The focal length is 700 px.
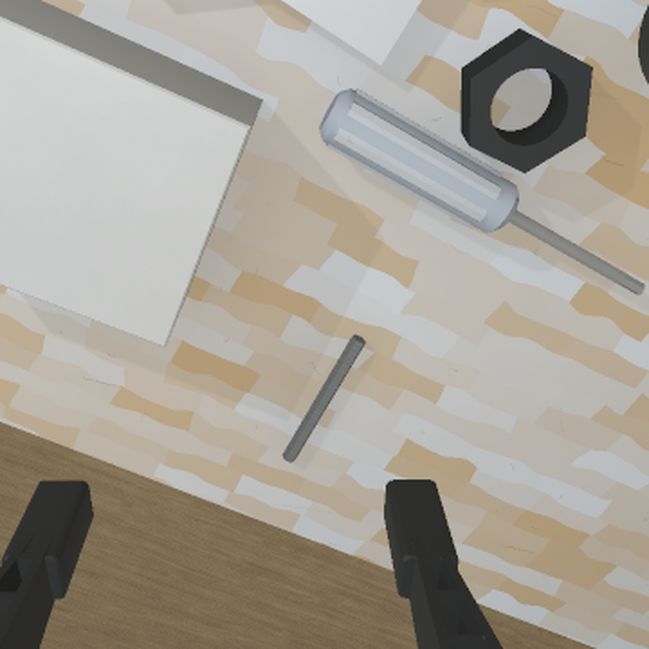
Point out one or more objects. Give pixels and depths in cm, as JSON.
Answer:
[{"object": "nut", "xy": [550, 125], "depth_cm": 24.5}, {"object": "box", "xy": [65, 157], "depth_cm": 22.3}, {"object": "screwdriver", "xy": [438, 173], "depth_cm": 24.6}]

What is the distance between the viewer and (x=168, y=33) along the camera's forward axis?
0.800 feet

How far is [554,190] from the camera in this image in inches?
10.63

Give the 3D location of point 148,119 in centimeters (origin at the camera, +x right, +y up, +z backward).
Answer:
(-5.5, 6.4, -21.7)

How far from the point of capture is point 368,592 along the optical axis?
174.5 centimetres

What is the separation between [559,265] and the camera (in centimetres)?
28.5

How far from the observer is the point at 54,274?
244 mm

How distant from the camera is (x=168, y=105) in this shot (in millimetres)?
215

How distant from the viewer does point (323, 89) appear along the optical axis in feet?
0.83

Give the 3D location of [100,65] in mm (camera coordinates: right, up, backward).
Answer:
(-68, 78, -209)

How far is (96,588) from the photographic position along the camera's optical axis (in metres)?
1.76
